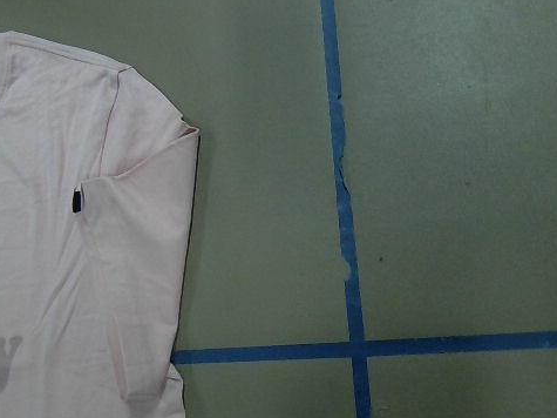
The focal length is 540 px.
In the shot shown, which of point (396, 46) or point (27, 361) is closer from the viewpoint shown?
point (396, 46)

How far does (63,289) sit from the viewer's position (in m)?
0.425

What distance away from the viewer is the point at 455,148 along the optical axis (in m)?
0.368

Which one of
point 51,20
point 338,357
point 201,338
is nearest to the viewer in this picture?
point 338,357

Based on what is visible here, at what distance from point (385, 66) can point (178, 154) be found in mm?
165

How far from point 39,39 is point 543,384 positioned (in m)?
0.475

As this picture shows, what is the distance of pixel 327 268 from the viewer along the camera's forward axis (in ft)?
1.232

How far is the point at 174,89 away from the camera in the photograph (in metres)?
0.435

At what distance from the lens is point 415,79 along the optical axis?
385 millimetres

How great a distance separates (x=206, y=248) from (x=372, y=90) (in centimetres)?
16.5

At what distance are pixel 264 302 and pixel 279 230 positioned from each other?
0.052m

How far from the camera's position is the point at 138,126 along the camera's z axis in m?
0.434

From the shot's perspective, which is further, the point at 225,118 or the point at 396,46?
the point at 225,118

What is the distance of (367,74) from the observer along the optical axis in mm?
394

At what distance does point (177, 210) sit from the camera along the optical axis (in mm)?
409

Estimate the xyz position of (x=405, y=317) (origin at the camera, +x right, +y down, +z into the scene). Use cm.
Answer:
(8.2, 7.1, 35.6)

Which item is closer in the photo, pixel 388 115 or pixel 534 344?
pixel 534 344

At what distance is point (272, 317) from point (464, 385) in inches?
5.10

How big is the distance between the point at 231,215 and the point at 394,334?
0.464 feet

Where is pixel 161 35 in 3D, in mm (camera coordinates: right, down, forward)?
(-97, -144, 447)

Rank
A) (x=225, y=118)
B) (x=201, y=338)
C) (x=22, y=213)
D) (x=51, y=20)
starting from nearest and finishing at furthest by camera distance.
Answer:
(x=201, y=338), (x=225, y=118), (x=22, y=213), (x=51, y=20)

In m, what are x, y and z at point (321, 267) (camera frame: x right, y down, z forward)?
(0.030, 0.040, 0.377)

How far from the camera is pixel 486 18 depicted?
0.380 metres
